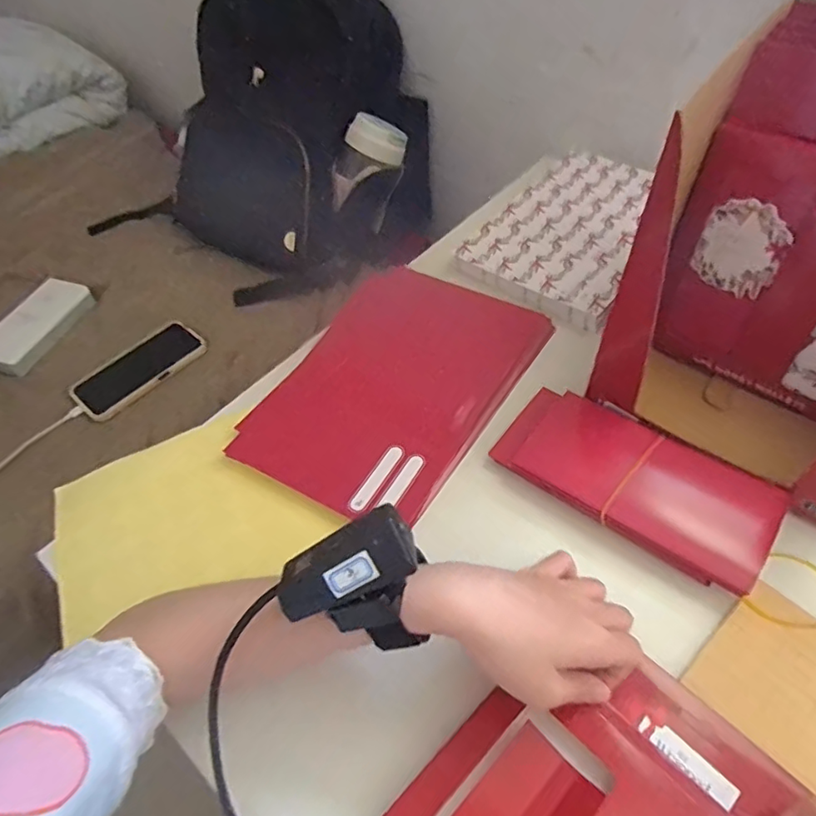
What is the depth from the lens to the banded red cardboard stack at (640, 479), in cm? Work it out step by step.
Edge pixels: (509, 425), (771, 549)
Real size parallel to the image plane ≈ 21.7 cm
Apparent size = sqrt((771 - 509)^2 + (549 - 425)^2) = 290 px
Focal length ≈ 560 px
Depth = focal length * real size / apparent size = 560 * 21.7 / 290 = 41.9 cm
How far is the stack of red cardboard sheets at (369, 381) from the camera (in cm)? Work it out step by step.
Edge pixels: (462, 287), (309, 499)
Real size parallel to the image plane ≈ 23.5 cm
Apparent size = sqrt((462 - 309)^2 + (499 - 287)^2) = 261 px
Depth = focal length * real size / apparent size = 560 * 23.5 / 261 = 50.4 cm
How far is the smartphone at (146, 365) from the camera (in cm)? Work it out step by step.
Edge pixels: (80, 408), (195, 331)
Real size parallel to the image plane ≈ 18.2 cm
Apparent size = sqrt((195 - 80)^2 + (408 - 331)^2) = 138 px
Depth = focal length * real size / apparent size = 560 * 18.2 / 138 = 73.9 cm
